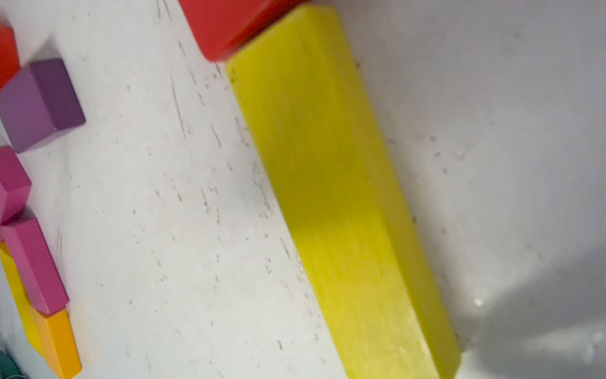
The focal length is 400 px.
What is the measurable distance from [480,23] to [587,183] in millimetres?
35

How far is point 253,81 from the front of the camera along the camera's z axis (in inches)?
3.96

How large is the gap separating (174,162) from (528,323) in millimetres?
123

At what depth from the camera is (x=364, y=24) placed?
9.5cm

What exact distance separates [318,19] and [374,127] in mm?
27

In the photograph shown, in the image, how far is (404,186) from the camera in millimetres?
102

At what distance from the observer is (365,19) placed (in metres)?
0.09

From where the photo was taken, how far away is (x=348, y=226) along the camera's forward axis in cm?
9.7

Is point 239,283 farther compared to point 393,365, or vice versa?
point 239,283

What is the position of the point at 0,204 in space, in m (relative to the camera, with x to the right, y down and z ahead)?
(-0.196, 0.009, 0.252)

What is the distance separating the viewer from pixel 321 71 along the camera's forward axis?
8.9 cm

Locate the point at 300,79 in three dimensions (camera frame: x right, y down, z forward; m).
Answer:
(-0.001, -0.023, 0.092)

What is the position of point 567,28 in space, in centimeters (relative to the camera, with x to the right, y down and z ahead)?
(4.7, -2.7, 7.4)

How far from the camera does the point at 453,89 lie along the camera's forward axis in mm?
87

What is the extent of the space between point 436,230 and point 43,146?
0.712 feet

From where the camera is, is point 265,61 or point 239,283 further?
point 239,283

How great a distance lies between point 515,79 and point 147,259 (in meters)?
0.17

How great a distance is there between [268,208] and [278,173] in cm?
2.8

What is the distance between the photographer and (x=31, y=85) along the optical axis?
0.17m

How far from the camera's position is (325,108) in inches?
3.59

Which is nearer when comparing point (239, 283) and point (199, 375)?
point (239, 283)

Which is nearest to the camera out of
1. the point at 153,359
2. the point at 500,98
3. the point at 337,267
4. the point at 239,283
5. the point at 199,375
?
the point at 500,98

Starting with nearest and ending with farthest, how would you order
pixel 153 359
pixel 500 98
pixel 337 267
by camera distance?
1. pixel 500 98
2. pixel 337 267
3. pixel 153 359
